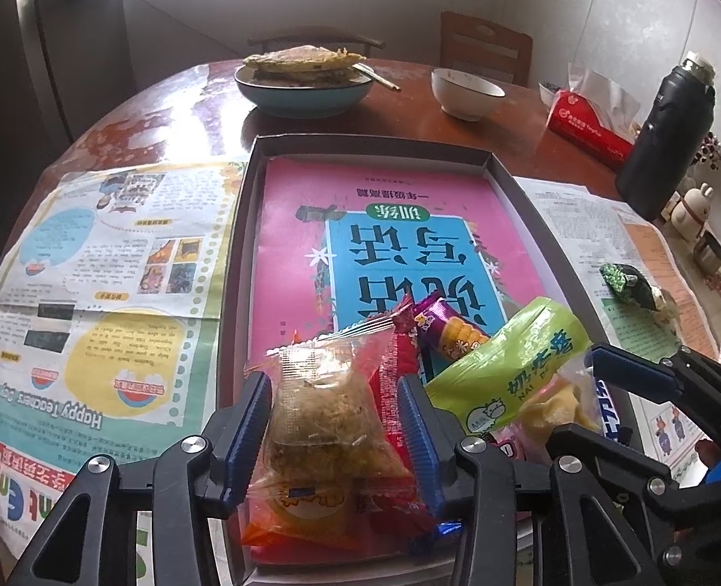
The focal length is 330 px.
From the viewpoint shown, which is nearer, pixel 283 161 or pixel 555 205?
pixel 283 161

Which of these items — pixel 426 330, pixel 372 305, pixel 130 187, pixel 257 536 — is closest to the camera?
pixel 257 536

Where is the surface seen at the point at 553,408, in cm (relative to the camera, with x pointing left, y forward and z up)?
(-8.1, 11.6, -4.7)

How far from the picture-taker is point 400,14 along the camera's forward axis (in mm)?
952

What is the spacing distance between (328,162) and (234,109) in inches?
8.73

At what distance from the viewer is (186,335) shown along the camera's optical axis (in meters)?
0.182

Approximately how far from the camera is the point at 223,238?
0.233 meters

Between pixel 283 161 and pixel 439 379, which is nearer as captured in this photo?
pixel 439 379

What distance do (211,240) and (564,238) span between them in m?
0.329

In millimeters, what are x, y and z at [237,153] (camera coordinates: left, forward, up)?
(126, 309, 146)

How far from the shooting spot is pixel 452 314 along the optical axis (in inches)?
6.98

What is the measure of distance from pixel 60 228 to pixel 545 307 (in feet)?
1.260

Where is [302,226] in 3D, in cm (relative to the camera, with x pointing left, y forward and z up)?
(4.1, 23.2, 4.8)

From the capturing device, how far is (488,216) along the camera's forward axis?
10.73 inches

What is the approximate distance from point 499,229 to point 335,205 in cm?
14.0

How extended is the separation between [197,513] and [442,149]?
318 millimetres

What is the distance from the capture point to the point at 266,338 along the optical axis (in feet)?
0.587

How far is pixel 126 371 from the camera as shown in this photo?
6.32 inches

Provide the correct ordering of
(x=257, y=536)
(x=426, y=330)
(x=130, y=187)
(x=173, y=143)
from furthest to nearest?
1. (x=173, y=143)
2. (x=130, y=187)
3. (x=426, y=330)
4. (x=257, y=536)

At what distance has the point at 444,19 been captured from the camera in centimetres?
86.0

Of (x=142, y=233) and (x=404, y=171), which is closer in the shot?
(x=142, y=233)

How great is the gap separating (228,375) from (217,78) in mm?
568

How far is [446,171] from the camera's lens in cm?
29.8
